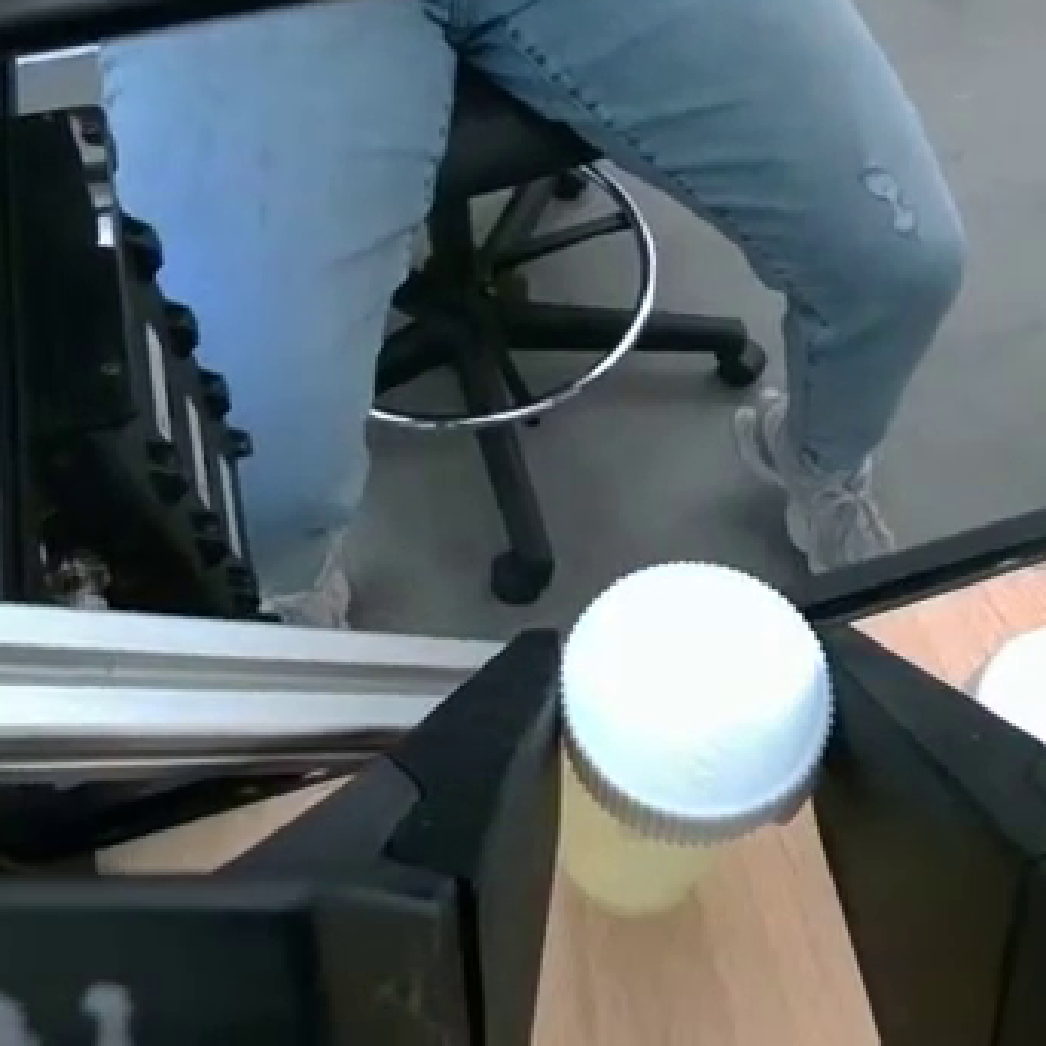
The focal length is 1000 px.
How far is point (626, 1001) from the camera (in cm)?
14.2
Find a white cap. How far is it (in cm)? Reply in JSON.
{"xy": [696, 666], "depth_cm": 9.4}
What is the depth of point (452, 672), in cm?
18.3
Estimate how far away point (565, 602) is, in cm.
102.1
